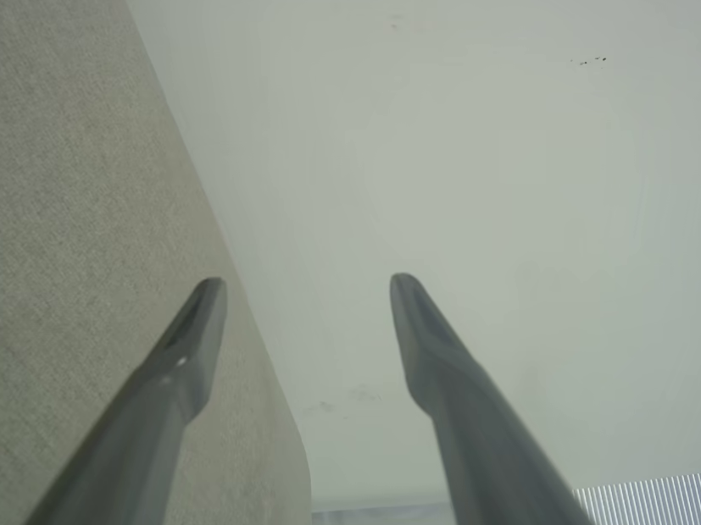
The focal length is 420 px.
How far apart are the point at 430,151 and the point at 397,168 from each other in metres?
0.05

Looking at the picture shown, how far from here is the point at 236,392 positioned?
0.39m

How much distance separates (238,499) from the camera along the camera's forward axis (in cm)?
35.6

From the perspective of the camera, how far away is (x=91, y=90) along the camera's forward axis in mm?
244

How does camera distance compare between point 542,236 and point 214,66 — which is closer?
point 214,66

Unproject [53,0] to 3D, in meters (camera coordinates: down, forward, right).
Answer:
(-0.152, 0.220, -0.172)

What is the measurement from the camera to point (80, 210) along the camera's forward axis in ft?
0.70

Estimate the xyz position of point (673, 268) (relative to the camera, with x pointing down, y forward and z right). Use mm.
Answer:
(12, 796, 608)

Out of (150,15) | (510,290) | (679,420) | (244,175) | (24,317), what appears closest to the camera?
(24,317)

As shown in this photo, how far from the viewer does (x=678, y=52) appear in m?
0.57

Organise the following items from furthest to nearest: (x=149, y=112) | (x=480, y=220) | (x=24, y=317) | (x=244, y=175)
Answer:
(x=480, y=220) → (x=244, y=175) → (x=149, y=112) → (x=24, y=317)

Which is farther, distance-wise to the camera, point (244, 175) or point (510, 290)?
point (510, 290)

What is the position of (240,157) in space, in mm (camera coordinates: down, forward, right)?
(-157, 602, -164)

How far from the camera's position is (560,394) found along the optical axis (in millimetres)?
982

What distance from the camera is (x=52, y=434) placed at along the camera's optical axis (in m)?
0.17

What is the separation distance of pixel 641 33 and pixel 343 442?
988mm

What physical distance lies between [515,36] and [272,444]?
604 millimetres

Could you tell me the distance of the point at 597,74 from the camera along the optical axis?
58.3cm

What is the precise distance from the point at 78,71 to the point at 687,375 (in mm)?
1228

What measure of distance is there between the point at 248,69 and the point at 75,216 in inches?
15.77

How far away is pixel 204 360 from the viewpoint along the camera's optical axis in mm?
84

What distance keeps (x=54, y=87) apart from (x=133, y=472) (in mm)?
233

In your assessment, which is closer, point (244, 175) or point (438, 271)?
point (244, 175)
